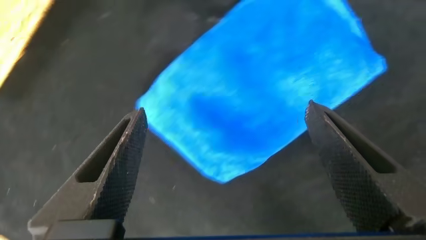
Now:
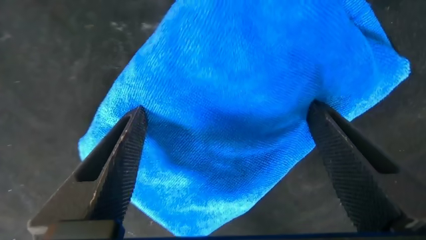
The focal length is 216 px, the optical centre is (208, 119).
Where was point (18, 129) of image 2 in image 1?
[84, 92]
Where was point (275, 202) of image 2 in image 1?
[281, 171]
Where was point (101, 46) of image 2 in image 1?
[174, 32]
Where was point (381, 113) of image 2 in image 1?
[360, 98]
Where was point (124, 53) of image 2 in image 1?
[189, 38]
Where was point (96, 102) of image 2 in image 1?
[157, 73]
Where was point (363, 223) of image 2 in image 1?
on the gripper
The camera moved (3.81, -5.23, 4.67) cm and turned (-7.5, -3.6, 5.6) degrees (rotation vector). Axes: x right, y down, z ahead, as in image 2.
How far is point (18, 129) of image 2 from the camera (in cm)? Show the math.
Same point in image 1: (84, 92)
Lens distortion: small
With the camera's turn undone = (84, 92) rotated by (7.5, 3.6, -5.6) degrees = (96, 76)
Shift in x = 96 - 18 = 78 px
Pixels from centre = 96 - 208 = -112 px
Depth = (focal length * move right - pixels from centre * move ahead) / shift = (216 * 3.81 - (-112) * 4.67) / 78 = (822.96 - (-523.04)) / 78 = 1346 / 78 = 17.3 cm
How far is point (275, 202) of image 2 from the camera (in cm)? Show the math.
Same point in image 1: (281, 171)
Lens distortion: small
With the camera's turn undone = (281, 171) rotated by (7.5, 3.6, -5.6) degrees = (298, 135)
Shift in y = 135 - 202 = -67 px
Pixels from centre = 135 - 119 = 16 px
Depth = (focal length * move down - pixels from centre * move ahead) / shift = (216 * (-5.23) - 16 * 4.67) / (-67) = (-1129.68 - 74.72) / (-67) = -1204.4 / (-67) = 18.0 cm
